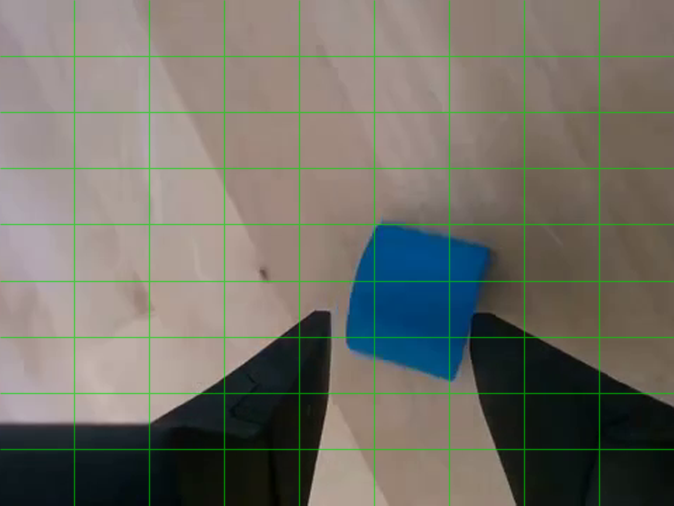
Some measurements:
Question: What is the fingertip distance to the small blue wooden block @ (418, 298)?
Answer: 10 millimetres in a straight line.

